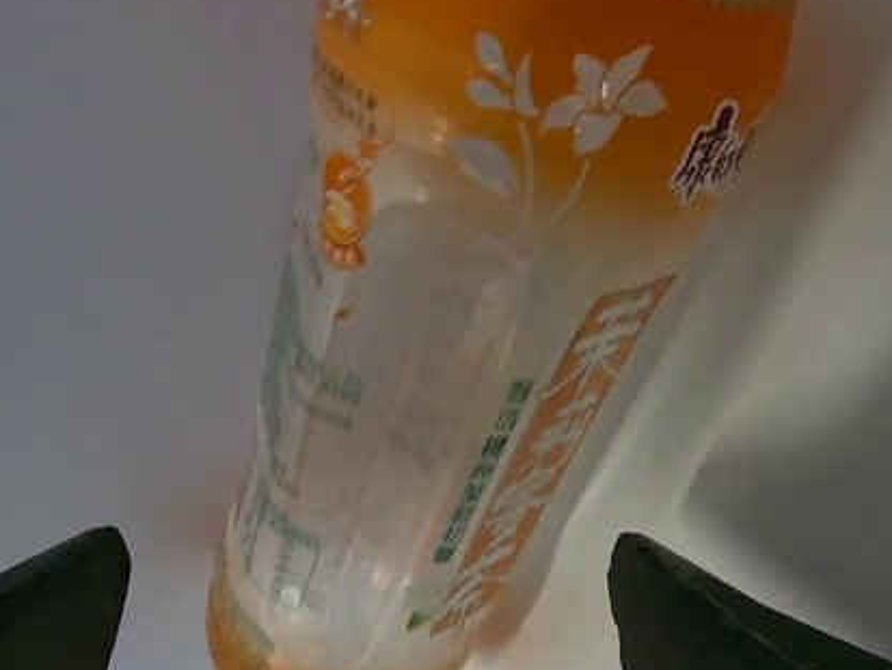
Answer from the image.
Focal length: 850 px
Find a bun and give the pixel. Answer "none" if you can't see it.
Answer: none
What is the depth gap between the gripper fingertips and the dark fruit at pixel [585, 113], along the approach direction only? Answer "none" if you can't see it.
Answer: none
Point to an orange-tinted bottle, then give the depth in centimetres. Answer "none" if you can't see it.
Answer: [487, 323], 11.5 cm
